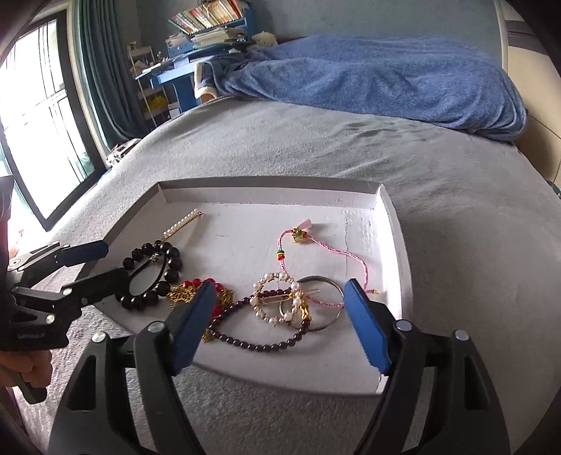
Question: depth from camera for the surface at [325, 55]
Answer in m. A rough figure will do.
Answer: 0.70m.

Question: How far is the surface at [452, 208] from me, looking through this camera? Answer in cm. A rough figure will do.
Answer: 22cm.

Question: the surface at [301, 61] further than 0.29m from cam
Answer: Yes.

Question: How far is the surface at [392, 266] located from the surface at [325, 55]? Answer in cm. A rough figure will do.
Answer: 97cm.

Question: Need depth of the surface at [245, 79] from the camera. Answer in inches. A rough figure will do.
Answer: 28in.

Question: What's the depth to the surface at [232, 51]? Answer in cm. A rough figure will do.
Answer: 88cm.

